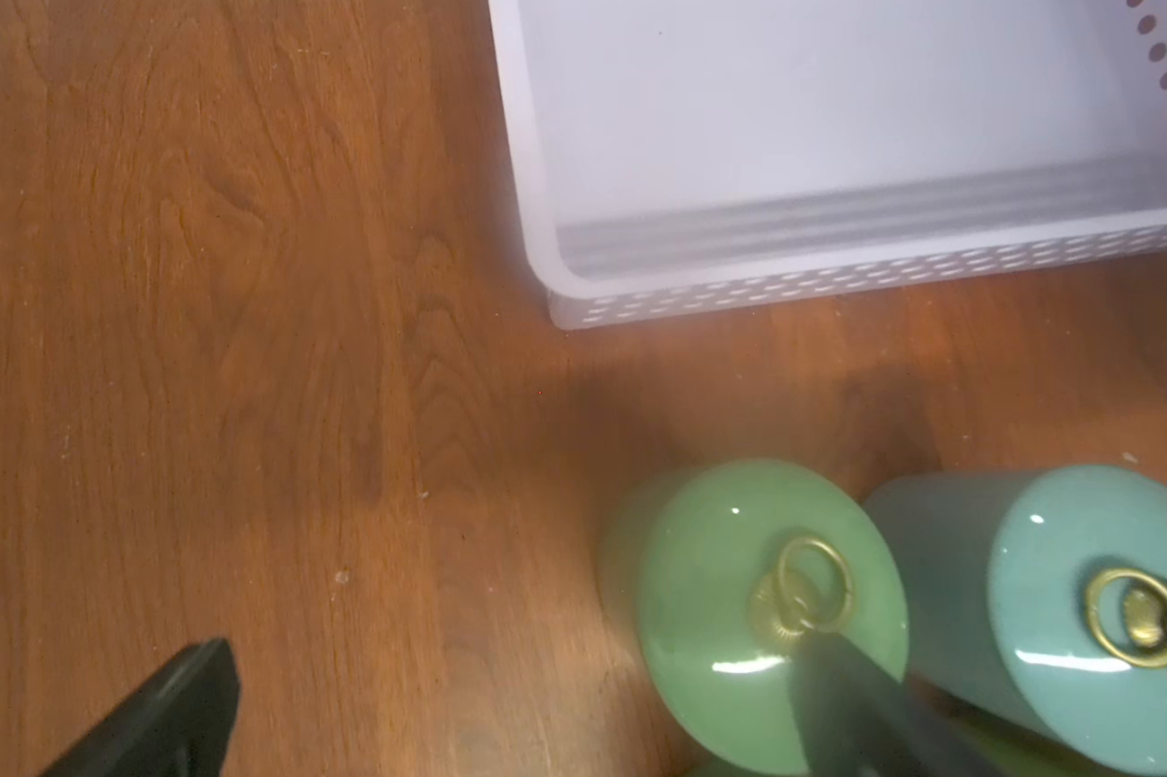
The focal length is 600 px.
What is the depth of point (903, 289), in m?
0.286
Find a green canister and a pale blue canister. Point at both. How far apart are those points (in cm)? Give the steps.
Green canister: at (743, 556), depth ≈ 16.8 cm
Pale blue canister: at (1084, 612), depth ≈ 16.8 cm
Difference in the image plane ≈ 9.7 cm
Depth difference = 16.8 − 16.8 = 0.0 cm
Total distance = √(difference in the image plane² + depth difference²) = √(9.7² + 0.0²) = 9.7 cm
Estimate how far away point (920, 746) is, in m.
0.070
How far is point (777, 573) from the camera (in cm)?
16.3
